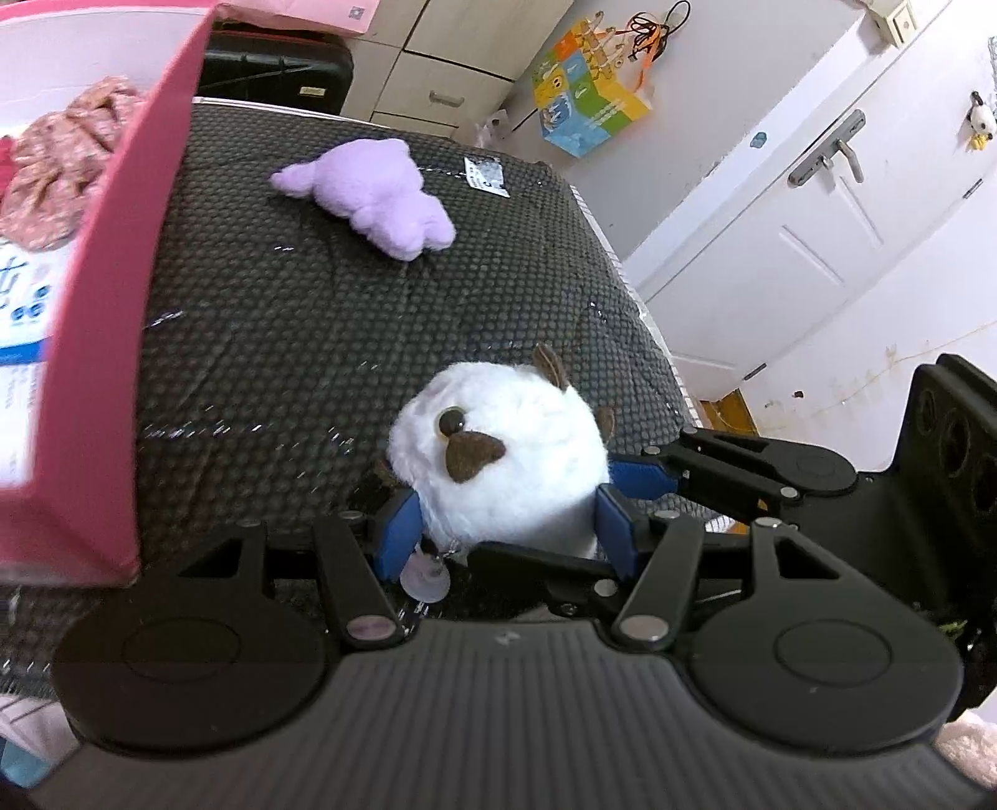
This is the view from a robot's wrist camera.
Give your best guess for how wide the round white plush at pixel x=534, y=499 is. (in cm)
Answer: 7.2 centimeters
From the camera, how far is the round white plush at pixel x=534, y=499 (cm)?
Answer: 13.7 centimeters
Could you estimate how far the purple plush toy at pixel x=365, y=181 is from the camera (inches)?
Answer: 9.7 inches
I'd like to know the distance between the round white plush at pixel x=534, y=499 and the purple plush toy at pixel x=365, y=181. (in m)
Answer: 0.209 meters
